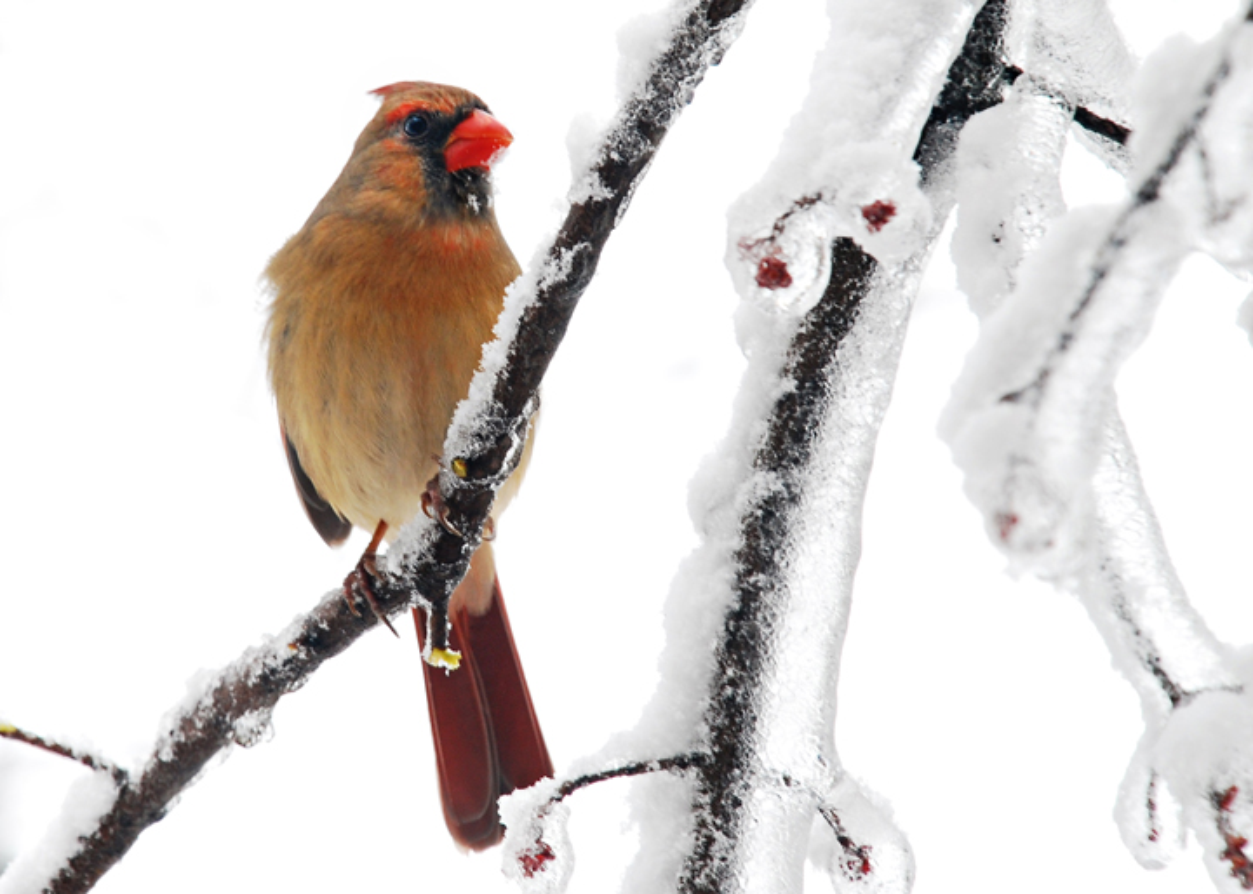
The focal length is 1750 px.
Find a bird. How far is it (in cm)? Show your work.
Position in the image: (401, 400)
Edges: (375, 93), (474, 849)
Span in the image = √((474 - 375)² + (849 - 93)²) = 762 px
Physical span ≈ 19.5 cm
Distance = focal length × physical span / span in the image = 1750 × 19.5 / 762 = 44.8 cm
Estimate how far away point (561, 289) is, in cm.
28.8
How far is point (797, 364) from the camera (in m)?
0.291
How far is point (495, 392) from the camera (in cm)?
30.8
